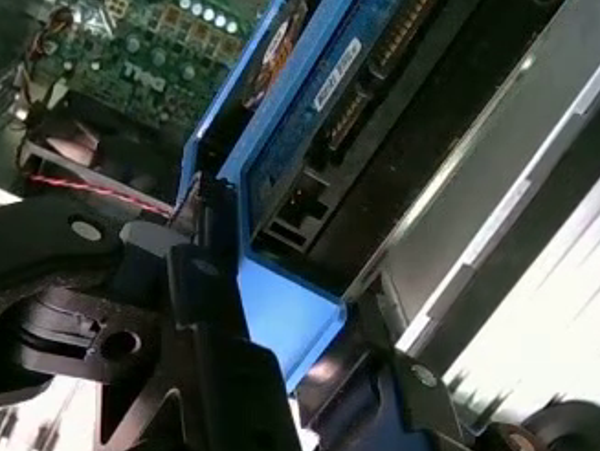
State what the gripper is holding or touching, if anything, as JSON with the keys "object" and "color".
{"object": "angled bracket or frame piece", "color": "blue"}

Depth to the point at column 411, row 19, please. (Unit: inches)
5.2 inches

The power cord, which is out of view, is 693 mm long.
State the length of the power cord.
693 mm

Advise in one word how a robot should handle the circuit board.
Gently

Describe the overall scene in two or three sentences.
A close-up view shows computer hardware with a green circuit board at the upper left and bright blue parts running diagonally through the middle. Black gripper fingers reach in from the bottom of the view. A twisted red and white wire is visible on the left, and grey metal panels run along the right.

